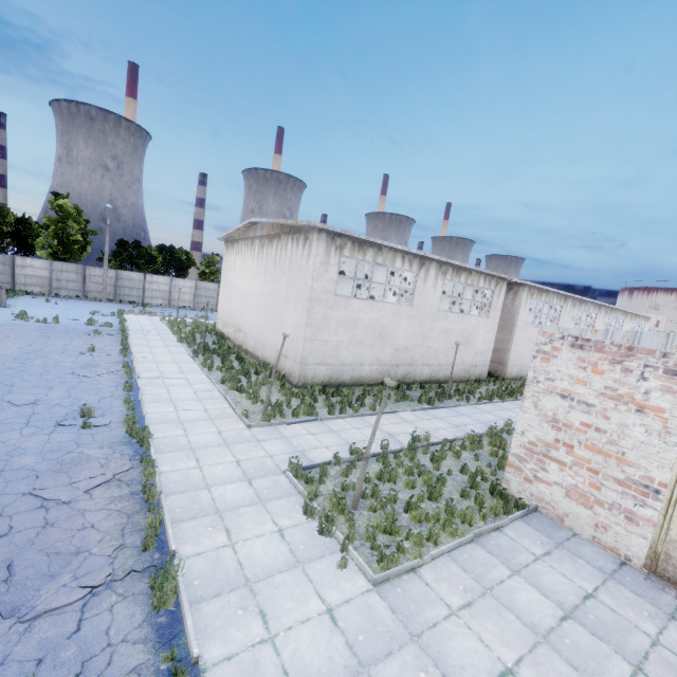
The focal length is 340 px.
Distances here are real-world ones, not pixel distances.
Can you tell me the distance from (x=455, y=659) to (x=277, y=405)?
33.6 feet

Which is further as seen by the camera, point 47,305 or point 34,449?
point 47,305

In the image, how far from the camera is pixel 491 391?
73.8ft

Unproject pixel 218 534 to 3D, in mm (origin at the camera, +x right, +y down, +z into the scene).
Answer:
(-2423, 3960, 6832)

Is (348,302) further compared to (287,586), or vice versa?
(348,302)

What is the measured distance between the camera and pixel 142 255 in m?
42.6

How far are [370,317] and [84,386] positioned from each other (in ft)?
43.8

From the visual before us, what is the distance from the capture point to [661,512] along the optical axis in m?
7.43

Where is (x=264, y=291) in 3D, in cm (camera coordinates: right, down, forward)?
(-461, -295, 2122)

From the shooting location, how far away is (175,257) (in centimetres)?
4634

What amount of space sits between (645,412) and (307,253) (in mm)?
13852

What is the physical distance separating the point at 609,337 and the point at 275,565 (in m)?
8.99

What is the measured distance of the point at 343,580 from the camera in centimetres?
621

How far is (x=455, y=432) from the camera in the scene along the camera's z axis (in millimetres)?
14578

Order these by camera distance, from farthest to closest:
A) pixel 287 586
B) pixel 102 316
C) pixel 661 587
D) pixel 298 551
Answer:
pixel 102 316
pixel 661 587
pixel 298 551
pixel 287 586

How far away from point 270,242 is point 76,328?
1478 cm

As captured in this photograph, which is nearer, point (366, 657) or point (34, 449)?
point (366, 657)

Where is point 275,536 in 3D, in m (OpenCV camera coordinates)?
(-1.30, 4.11, 7.01)

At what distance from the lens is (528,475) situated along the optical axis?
9.78m

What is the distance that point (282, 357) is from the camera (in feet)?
61.0

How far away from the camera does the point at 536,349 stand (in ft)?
32.0

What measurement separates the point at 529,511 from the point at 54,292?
46.3 meters

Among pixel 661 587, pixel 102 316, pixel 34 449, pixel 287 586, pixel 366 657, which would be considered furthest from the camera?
pixel 102 316
